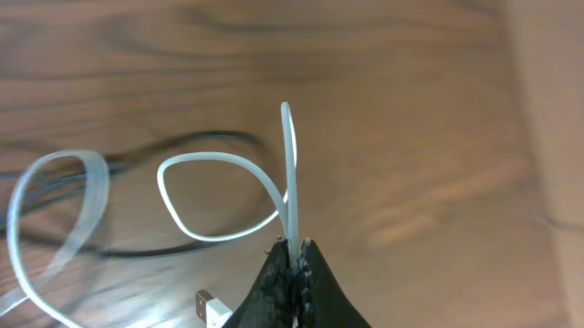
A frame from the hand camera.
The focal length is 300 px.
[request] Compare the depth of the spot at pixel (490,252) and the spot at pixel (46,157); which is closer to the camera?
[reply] the spot at pixel (46,157)
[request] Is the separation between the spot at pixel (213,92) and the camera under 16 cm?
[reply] no
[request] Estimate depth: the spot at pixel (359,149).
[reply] 32.5 cm
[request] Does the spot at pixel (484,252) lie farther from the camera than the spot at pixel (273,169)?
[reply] yes
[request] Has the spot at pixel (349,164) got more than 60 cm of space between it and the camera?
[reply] no
